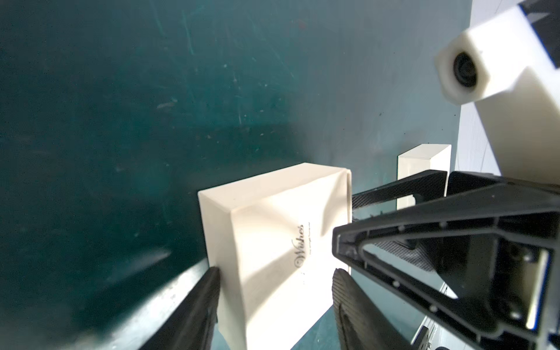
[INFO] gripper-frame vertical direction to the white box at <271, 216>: up
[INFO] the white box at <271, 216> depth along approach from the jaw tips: 8 mm
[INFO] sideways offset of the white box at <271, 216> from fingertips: left by 3 mm
